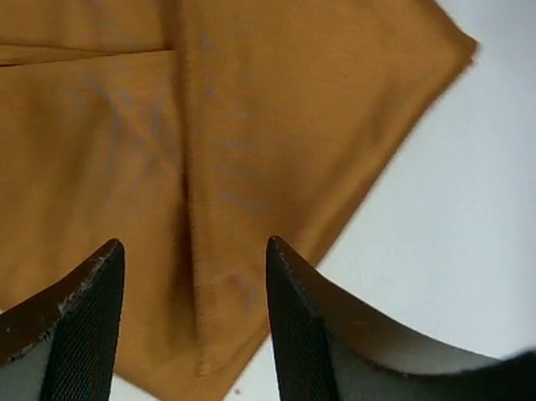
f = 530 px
gap between jaw tips and the cloth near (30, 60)?
Options: 16.5 cm | 39.6 cm | 25.5 cm | 10.6 cm
10.6 cm

